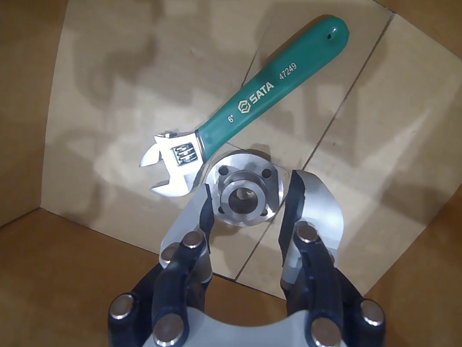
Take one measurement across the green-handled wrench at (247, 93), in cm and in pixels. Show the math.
Physical size ≈ 13.7 cm
Endpoints: (167, 168), (332, 16)
Apparent size = sqrt((332 - 167)^2 + (168 - 16)^2) = 224 px
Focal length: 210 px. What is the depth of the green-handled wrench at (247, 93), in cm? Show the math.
Depth = focal length * physical size / apparent size = 210 * 13.7 / 224 = 12.8 cm
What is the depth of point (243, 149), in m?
0.144
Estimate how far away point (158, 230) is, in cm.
16.8
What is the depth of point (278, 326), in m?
0.061
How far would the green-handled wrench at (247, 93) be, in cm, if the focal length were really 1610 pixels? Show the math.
Depth = focal length * physical size / apparent size = 1610 * 13.7 / 224 = 98.5 cm
